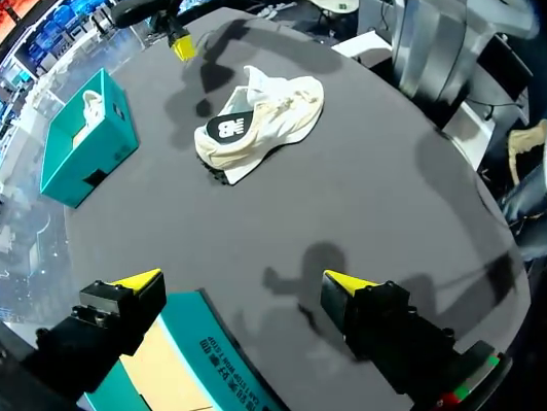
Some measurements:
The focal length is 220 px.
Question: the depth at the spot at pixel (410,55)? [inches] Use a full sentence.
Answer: Measured from the camera, the spot at pixel (410,55) is 19.8 in away.

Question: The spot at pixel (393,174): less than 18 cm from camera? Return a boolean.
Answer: false

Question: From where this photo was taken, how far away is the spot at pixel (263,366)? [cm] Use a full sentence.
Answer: The spot at pixel (263,366) appears at a camera distance of 29.6 cm.

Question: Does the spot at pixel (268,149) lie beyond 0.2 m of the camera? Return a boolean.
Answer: true

